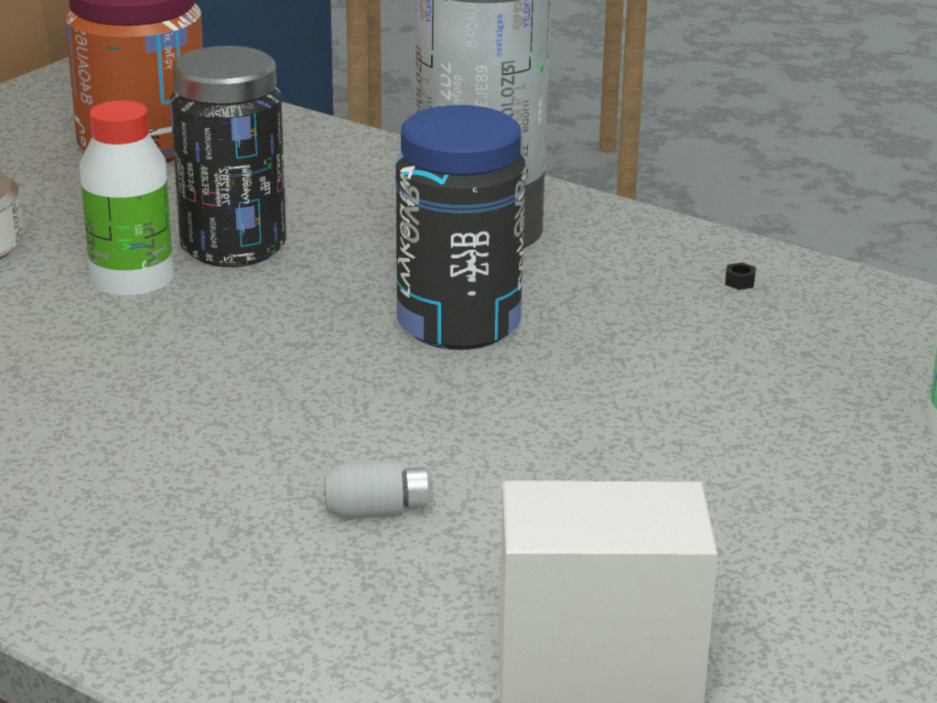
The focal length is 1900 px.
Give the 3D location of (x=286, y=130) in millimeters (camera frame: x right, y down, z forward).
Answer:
(-119, -145, 1248)

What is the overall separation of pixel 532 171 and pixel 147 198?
0.217 meters

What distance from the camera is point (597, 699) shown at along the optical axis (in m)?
0.727

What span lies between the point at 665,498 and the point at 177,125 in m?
0.429

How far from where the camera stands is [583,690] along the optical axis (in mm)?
725

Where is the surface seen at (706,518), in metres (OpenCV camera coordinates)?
(0.090, 0.063, 0.714)

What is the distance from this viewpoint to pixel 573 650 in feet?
2.347

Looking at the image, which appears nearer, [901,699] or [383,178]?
[901,699]

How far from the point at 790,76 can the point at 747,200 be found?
1.826 feet

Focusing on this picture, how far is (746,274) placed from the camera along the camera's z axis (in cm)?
105.2

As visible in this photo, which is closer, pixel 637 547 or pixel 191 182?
pixel 637 547

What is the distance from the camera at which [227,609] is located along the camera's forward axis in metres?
0.790

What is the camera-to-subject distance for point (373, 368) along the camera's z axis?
0.971 m

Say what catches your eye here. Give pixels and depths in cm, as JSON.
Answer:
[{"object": "jar", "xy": [459, 226], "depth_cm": 94.8}]

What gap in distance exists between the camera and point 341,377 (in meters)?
0.962

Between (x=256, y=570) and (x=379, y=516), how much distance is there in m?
0.065

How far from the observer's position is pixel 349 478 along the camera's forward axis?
0.837 metres

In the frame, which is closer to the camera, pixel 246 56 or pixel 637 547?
pixel 637 547
